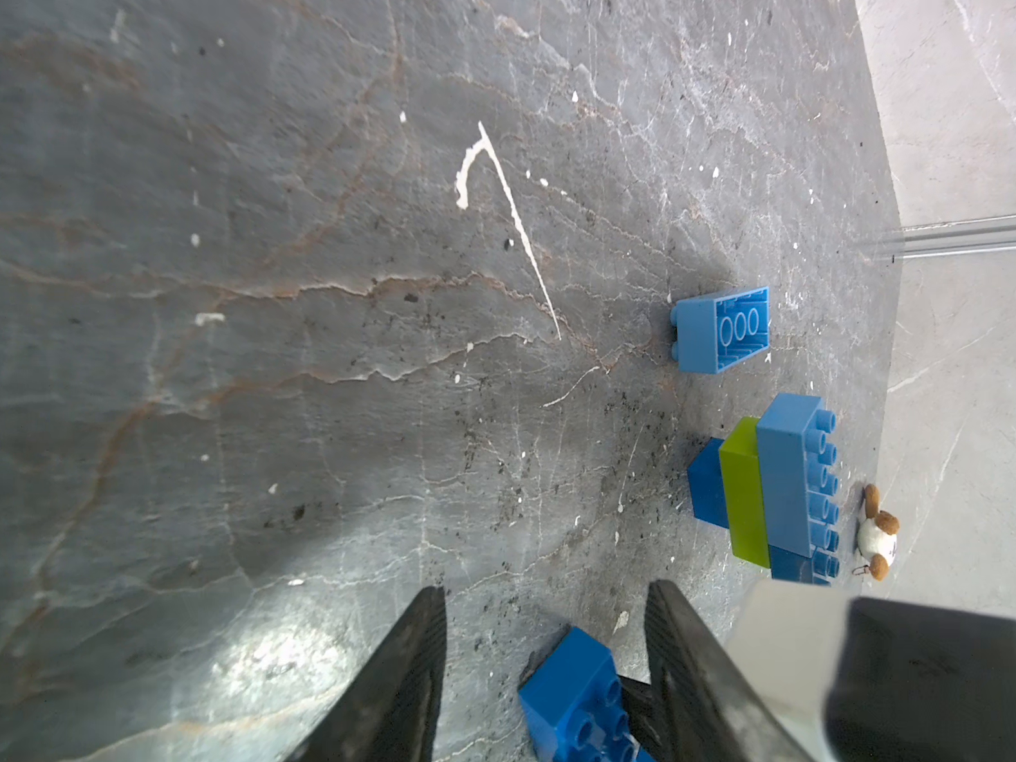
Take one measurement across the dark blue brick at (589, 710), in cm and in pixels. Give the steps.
Real span ≈ 3.6 cm
Edge pixels: (530, 736), (622, 697)
Span in the image = √((622 − 530)² + (736 − 697)²) = 100 px
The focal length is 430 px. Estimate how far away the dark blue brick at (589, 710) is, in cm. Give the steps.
Distance = focal length × real span / span in the image = 430 × 3.6 / 100 = 15.5 cm
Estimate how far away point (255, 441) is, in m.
0.094
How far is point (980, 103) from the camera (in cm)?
50.2
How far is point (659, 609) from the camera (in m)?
0.093
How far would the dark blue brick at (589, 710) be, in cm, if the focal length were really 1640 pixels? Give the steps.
Distance = focal length × real span / span in the image = 1640 × 3.6 / 100 = 59.0 cm
